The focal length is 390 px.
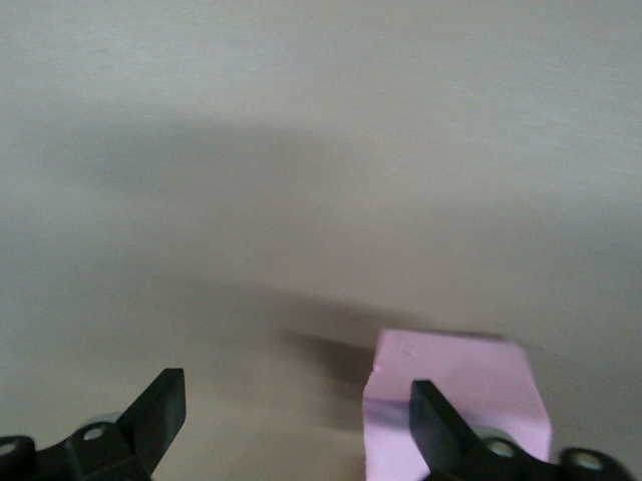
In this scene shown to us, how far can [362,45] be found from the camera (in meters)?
0.162

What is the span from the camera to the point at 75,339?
227 millimetres

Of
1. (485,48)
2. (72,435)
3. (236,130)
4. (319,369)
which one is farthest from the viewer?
(319,369)

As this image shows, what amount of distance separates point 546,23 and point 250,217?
0.148 meters

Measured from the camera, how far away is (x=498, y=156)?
0.165m

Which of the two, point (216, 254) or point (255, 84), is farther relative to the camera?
point (216, 254)

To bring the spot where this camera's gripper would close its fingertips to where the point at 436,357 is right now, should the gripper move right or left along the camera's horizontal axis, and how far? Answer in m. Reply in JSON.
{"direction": "right", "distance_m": 0.061}

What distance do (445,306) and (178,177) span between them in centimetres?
14.5

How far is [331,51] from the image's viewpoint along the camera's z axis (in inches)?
6.47

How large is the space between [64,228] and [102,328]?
2.35 inches

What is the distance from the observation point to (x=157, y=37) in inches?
6.84

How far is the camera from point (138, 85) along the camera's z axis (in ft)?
0.594

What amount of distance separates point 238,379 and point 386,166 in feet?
0.462

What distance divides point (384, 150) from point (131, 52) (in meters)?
0.125

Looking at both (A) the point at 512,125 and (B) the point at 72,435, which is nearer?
(B) the point at 72,435

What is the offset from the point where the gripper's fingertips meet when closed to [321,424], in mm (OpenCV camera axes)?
(9, 39, 53)

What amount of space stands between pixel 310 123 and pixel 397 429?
0.440 ft

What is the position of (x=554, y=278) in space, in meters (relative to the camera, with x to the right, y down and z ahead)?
(0.105, 0.015, 0.175)

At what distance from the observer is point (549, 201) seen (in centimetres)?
16.7

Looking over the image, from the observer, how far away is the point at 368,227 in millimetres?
182

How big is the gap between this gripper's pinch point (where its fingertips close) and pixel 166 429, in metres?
0.054

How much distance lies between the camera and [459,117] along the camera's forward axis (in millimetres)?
164

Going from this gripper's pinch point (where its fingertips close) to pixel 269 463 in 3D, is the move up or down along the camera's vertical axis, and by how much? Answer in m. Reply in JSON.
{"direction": "down", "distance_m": 0.069}

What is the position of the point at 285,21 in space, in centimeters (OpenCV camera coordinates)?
(-1.6, -9.5, 16.4)

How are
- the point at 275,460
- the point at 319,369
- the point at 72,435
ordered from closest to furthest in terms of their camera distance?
the point at 72,435 → the point at 319,369 → the point at 275,460

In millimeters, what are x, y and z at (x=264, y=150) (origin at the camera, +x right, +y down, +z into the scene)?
(-28, -44, 180)
